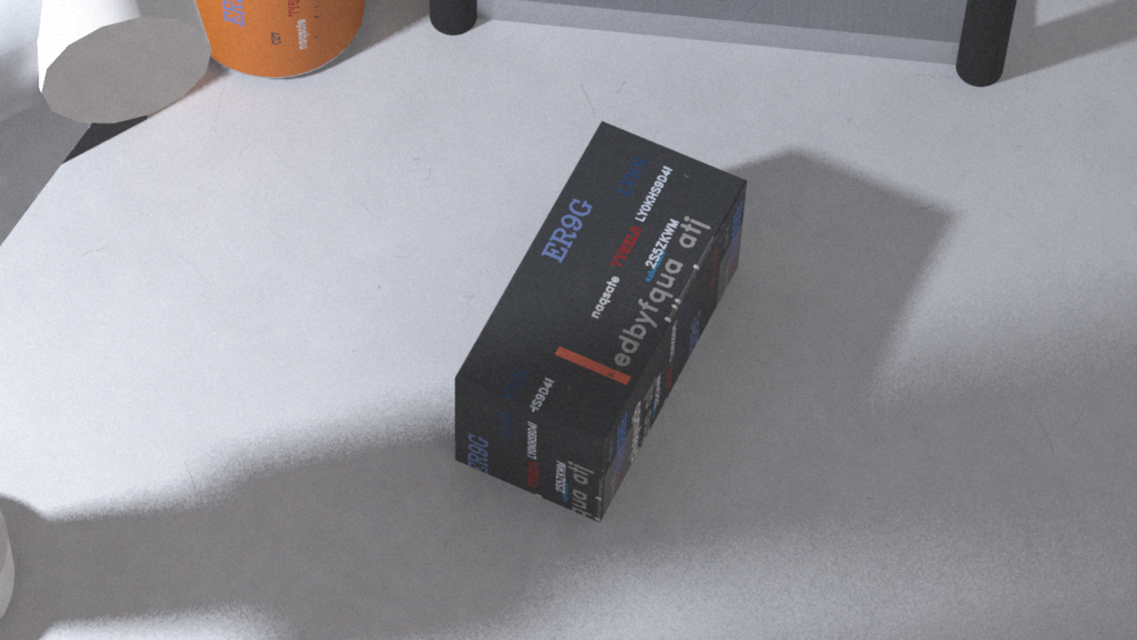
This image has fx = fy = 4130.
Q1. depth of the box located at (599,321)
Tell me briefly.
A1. The camera is 1.56 meters from the box located at (599,321).

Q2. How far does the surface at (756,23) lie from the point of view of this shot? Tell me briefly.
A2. It's 1.69 meters away.

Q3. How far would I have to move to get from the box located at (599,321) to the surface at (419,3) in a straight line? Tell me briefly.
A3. 0.21 meters

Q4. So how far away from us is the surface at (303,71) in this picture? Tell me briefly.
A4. 1.69 meters.

